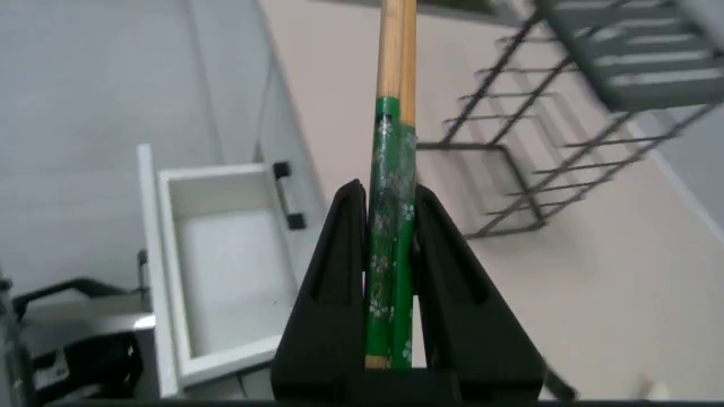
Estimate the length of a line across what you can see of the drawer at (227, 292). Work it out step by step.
True size ≈ 32.2 cm
Edges: (216, 166), (235, 370)
Size in the image = √((235 - 216)² + (370 - 166)²) = 205 px
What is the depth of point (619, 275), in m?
0.371
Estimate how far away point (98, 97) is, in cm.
112.0
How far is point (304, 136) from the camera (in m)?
0.342
